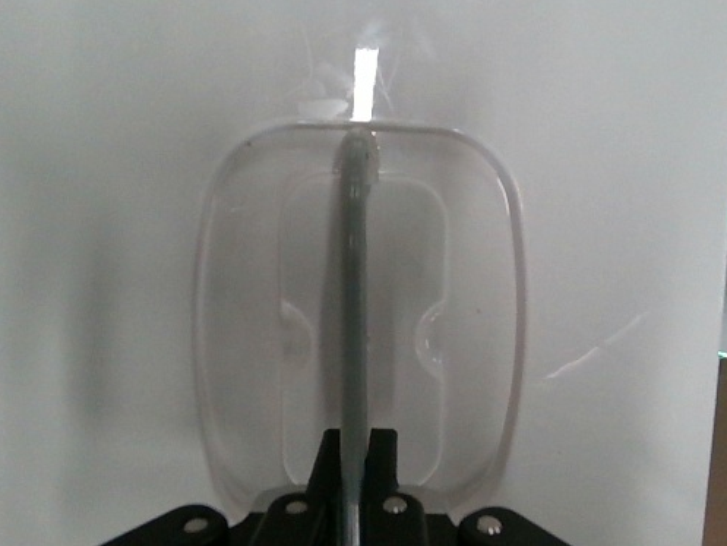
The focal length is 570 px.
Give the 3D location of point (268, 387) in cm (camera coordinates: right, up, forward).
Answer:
(-3.2, -3.9, 19.7)

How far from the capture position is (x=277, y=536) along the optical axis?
0.109 meters

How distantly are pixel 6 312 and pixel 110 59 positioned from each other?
0.279 feet

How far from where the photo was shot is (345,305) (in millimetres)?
189

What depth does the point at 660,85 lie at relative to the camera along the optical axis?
0.188 meters

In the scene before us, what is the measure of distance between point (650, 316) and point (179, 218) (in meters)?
0.169

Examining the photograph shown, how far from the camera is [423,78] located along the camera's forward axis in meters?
0.187

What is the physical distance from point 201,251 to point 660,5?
0.177 metres

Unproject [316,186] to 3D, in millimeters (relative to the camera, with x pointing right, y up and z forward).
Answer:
(-15, 29, 189)

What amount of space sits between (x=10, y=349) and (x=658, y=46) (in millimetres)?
234

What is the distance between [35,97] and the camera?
176mm

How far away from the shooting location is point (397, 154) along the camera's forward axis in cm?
19.3

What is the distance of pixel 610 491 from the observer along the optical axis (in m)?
0.208

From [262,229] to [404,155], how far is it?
54 millimetres

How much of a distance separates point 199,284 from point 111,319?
3.0 centimetres

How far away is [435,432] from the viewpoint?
8.16 inches

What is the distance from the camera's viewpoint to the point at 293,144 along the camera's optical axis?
0.616 ft

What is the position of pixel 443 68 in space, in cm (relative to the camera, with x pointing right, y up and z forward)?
(2.7, 6.9, 18.7)
